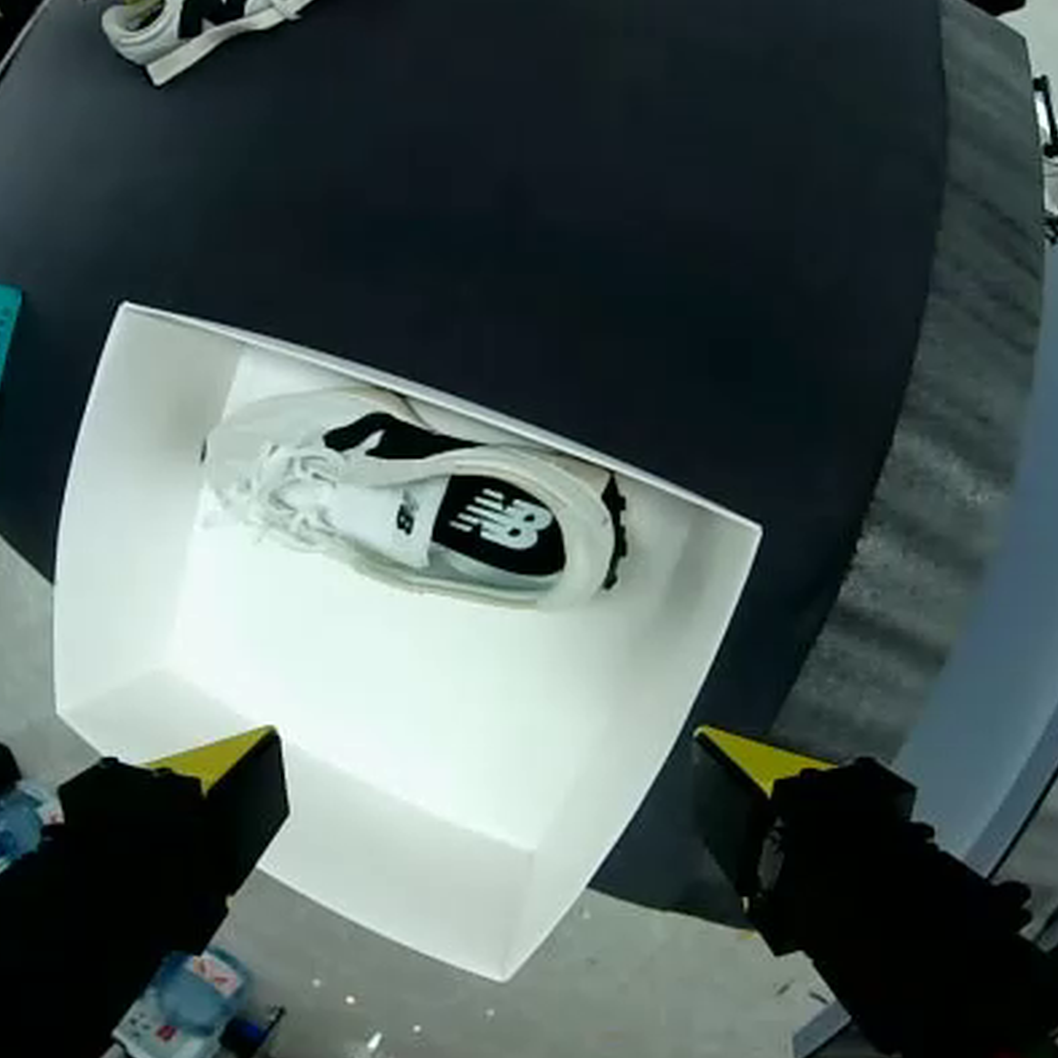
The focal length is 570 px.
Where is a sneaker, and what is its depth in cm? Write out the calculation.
Pixel: (337, 471)
Opposite edges: (386, 578), (438, 434)
Apparent span = sqrt((438 - 386)^2 + (578 - 434)^2) = 153 px
True span: about 8.7 cm
Distance from the camera = focal length * true span / apparent span = 570 * 8.7 / 153 = 32.4 cm
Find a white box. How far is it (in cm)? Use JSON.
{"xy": [473, 745], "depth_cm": 40.1}
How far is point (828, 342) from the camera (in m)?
0.326
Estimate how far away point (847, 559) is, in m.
0.337
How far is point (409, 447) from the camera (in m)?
0.319
